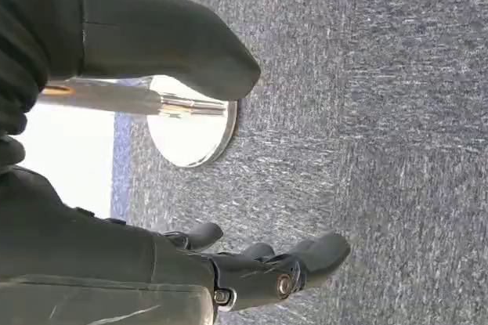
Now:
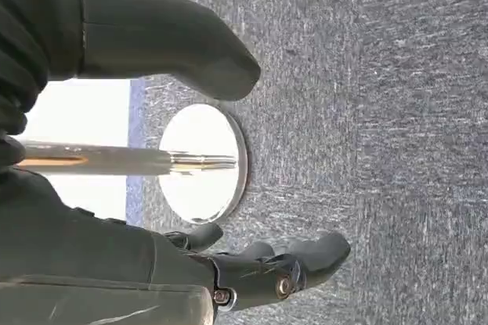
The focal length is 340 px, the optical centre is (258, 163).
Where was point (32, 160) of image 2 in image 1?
hidden
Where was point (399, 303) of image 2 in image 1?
[373, 241]
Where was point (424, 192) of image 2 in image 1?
[404, 138]
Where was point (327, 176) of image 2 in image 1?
[314, 122]
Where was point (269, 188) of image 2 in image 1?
[257, 133]
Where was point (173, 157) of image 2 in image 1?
[163, 98]
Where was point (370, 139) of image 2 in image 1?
[358, 85]
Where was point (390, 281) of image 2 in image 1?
[366, 221]
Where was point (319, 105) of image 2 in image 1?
[311, 51]
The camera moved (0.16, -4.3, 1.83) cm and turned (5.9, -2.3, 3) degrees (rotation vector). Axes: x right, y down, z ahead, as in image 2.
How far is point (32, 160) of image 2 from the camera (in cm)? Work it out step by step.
Match in image 1: hidden, so can't triangulate
Estimated depth ≈ 55.8 cm
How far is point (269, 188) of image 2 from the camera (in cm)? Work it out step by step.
Match in image 1: (257, 133)
Lens distortion: small
Corrected for the turn = (257, 133) rotated by (-5.9, 2.3, -3) degrees = (270, 168)
Parallax in y = 168 - 188 = -20 px
Pixels from centre = 168 - 163 = 5 px
Depth = (focal length * move down - pixels from centre * move ahead) / parallax = (340 * (-4.3) - 5 * 1.83) / (-20) = (-1462 - 9.15) / (-20) = -1471.15 / (-20) = 73.6 cm
